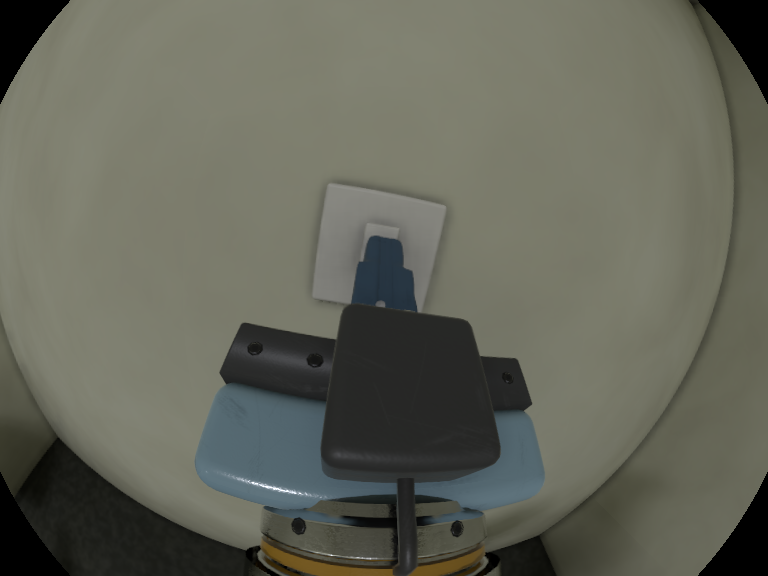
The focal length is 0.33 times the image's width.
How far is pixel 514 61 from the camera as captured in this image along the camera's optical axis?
13.9 centimetres

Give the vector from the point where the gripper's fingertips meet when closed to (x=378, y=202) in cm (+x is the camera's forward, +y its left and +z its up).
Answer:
(1.0, 0.2, 3.8)

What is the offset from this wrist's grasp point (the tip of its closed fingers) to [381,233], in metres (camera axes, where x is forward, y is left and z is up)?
(0.012, 0.000, 0.017)

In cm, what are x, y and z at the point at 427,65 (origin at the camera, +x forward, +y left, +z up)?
(14.2, -3.3, 16.9)

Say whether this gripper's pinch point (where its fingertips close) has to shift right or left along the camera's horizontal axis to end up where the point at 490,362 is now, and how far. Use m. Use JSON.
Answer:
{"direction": "right", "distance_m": 0.037}

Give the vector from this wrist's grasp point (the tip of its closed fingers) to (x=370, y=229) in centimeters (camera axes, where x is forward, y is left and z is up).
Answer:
(1.1, 0.7, 2.0)

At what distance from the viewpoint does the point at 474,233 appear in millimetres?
188

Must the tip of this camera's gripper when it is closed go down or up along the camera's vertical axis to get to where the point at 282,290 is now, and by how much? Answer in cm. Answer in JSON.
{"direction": "down", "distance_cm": 2.2}

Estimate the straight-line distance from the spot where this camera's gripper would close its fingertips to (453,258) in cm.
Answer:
6.6

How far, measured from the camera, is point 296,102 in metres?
0.146

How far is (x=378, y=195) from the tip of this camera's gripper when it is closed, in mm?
44

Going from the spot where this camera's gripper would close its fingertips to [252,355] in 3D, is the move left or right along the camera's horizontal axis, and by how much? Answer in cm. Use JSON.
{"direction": "left", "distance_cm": 3.5}

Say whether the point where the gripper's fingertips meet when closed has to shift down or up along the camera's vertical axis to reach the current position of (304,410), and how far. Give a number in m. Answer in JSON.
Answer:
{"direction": "down", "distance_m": 0.049}

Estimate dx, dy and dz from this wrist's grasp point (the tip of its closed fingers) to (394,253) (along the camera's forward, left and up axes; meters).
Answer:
(-0.022, -0.007, -0.001)

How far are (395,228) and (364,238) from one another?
2.2 centimetres

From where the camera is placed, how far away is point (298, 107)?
148 mm

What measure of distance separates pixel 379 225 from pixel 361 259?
0.085ft

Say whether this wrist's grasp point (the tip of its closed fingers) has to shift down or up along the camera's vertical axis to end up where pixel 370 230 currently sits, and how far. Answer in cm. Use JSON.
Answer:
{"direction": "up", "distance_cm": 1.9}

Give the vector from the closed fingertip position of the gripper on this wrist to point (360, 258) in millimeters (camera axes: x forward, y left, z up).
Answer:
(15, 14, 0)
